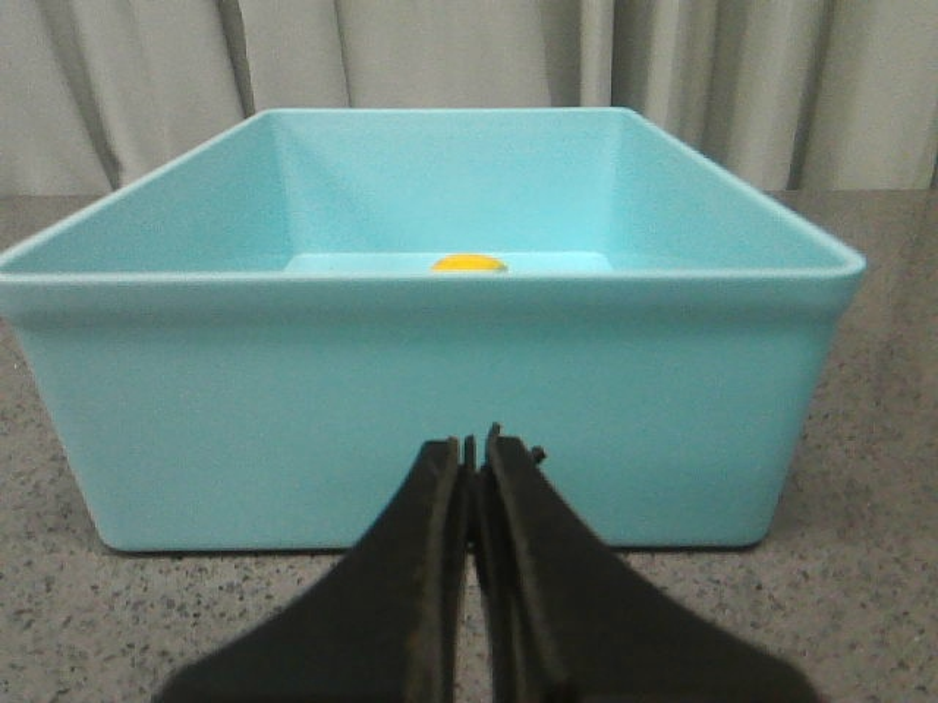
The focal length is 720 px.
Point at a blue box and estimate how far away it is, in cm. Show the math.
Position in the image: (249, 347)
Edge pixels: (15, 331), (834, 325)
Apparent size = √((834 - 15)² + (331 - 325)²) = 819 px
Actual size ≈ 21.9 cm
Depth = focal length · actual size / apparent size = 720 · 21.9 / 819 = 19.3 cm
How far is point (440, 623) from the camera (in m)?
0.075
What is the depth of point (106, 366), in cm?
19.8
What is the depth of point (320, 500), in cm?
22.3
